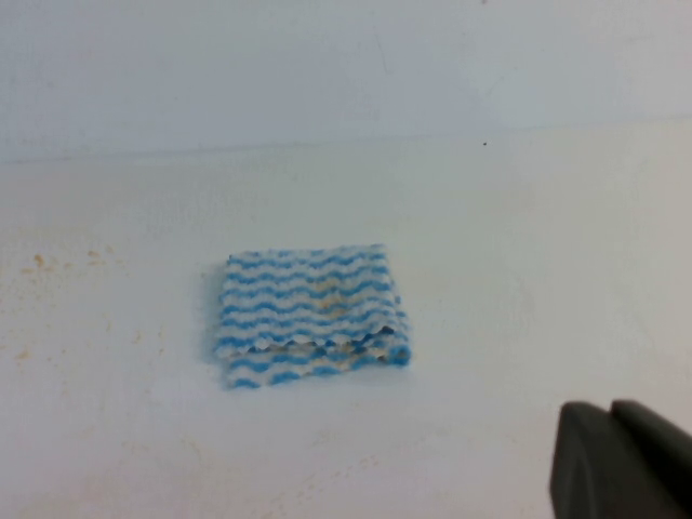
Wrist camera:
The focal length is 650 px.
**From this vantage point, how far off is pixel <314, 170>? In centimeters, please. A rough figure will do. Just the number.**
57

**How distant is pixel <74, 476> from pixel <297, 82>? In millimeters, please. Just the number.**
380

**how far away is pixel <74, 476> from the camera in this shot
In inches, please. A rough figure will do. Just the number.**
12

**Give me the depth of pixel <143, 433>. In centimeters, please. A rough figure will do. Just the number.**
33

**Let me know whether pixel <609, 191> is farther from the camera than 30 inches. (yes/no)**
No

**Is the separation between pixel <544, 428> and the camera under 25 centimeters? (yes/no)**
No

